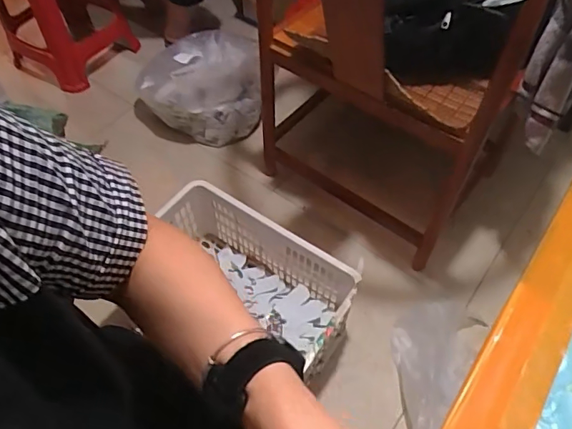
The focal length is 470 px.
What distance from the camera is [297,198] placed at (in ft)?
4.303

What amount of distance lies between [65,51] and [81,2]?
27.0cm

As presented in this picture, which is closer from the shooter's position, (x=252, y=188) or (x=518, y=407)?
(x=518, y=407)

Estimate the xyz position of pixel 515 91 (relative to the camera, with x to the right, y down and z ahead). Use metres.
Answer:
(0.451, -0.242, 0.929)

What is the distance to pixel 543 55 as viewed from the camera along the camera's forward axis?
34.05 inches

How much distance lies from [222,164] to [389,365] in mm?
711

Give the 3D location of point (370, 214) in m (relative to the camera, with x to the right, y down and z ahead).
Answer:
(0.214, -0.001, 1.196)

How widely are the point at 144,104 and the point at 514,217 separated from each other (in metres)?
1.103

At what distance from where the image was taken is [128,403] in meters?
0.370

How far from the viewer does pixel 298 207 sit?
1.309 metres

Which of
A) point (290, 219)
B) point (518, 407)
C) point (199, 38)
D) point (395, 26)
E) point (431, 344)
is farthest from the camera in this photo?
point (199, 38)

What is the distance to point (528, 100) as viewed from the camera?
0.942 meters

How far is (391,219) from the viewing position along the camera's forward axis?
117.4cm

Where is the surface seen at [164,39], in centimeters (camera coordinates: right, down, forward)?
(-43.1, -61.7, 167.3)

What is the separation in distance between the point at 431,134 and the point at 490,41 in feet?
0.642

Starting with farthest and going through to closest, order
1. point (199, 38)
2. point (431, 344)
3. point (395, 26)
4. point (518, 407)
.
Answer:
point (199, 38) > point (431, 344) > point (395, 26) > point (518, 407)

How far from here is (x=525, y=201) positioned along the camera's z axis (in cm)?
125.5

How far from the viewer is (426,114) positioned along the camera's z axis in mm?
857

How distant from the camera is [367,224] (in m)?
1.205

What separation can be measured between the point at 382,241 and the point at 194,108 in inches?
24.84

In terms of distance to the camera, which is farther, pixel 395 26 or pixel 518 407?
pixel 395 26

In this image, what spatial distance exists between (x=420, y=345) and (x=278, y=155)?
1.994 ft

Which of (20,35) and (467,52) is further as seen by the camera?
(20,35)
